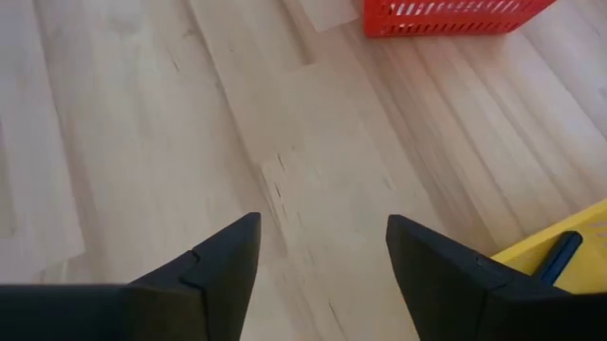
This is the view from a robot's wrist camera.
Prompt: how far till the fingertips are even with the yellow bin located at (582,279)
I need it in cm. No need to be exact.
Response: 7 cm

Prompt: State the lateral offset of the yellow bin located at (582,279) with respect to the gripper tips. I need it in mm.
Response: right: 177 mm

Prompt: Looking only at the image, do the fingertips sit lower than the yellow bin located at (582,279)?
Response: no

